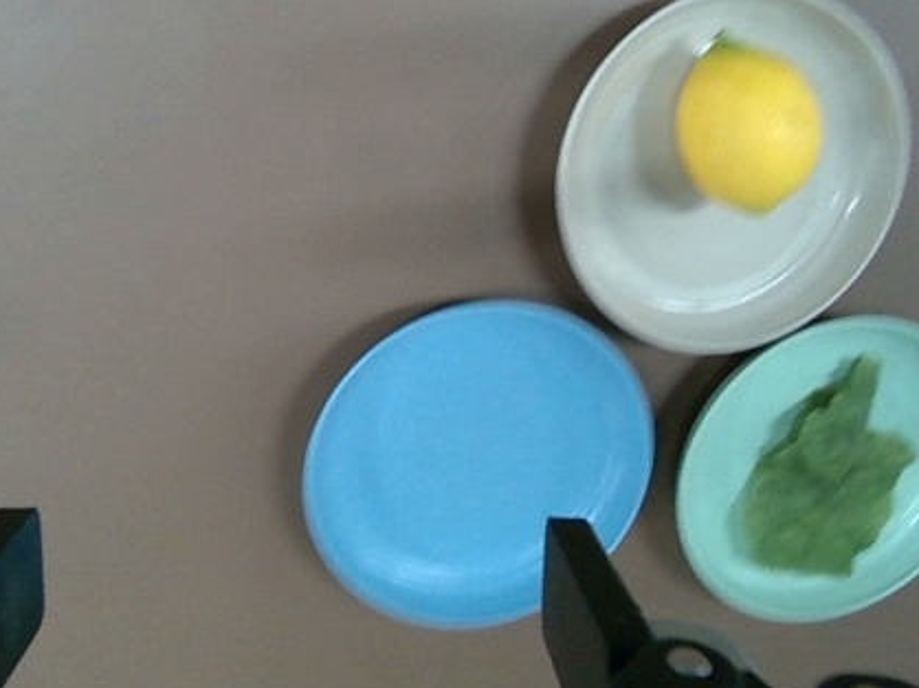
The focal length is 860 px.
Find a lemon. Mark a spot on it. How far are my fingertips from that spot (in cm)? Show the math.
Where the fingertips would meet: at (294, 558), depth ≈ 16.4 cm
Lemon: at (748, 128), depth ≈ 40.6 cm
Forward = object depth − fingertip depth = 40.6 − 16.4 = 24.2 cm
Right of the fingertips ≈ 20.2 cm
Down from the fingertips ≈ -11.4 cm
Straight-line distance = √(forward² + right² + down²) = √(24.2² + 20.2² + (-11.4)²) = 33.5 cm
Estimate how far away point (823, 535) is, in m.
0.53
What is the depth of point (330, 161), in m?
0.45
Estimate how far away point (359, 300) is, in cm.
46.9
